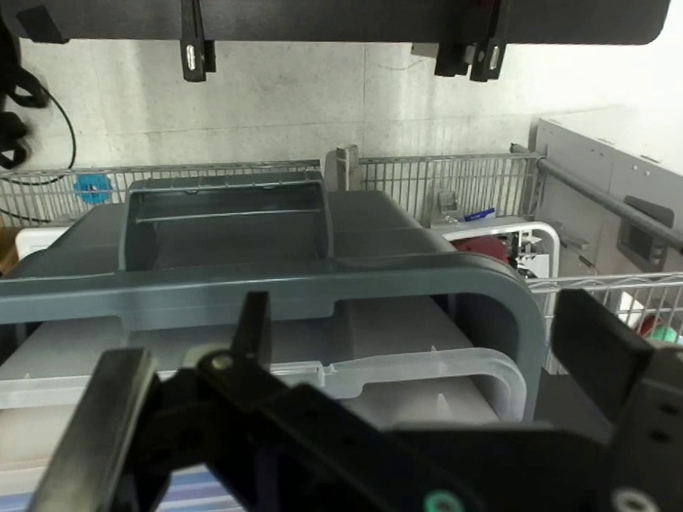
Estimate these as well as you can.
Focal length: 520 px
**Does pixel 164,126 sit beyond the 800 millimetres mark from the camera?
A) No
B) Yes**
B)

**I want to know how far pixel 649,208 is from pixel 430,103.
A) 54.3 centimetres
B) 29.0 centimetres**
A)

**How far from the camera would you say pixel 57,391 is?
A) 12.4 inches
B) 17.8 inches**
A)

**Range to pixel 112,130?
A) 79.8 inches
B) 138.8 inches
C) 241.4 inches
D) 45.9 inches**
D)

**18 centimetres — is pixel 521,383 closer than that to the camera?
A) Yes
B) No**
B)

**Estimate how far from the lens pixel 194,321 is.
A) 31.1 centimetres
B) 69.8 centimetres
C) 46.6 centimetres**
A)

